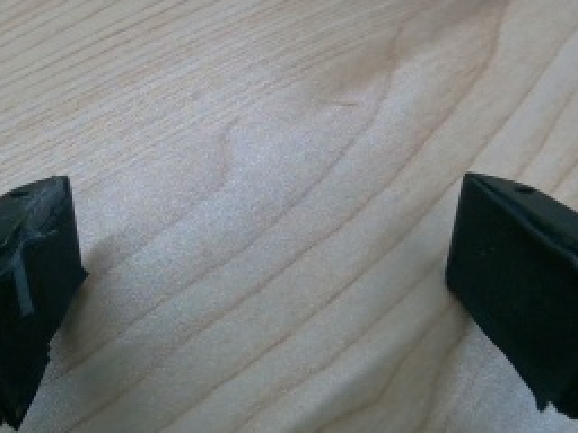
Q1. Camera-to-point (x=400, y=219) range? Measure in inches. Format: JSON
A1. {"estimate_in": 4.6}

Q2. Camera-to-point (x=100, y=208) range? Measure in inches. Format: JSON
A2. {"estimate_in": 4.3}

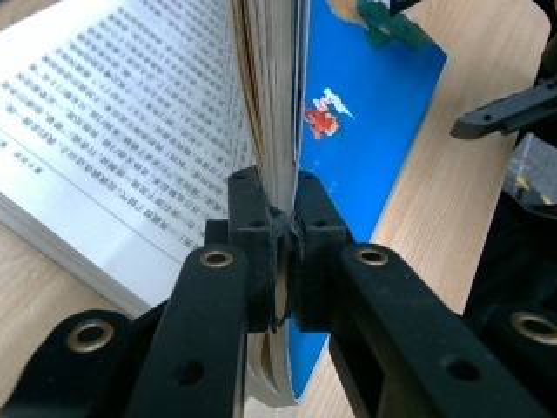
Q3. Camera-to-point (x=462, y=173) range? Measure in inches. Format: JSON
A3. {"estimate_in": 10.9}

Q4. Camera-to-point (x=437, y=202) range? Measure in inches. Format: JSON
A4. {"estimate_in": 10.0}

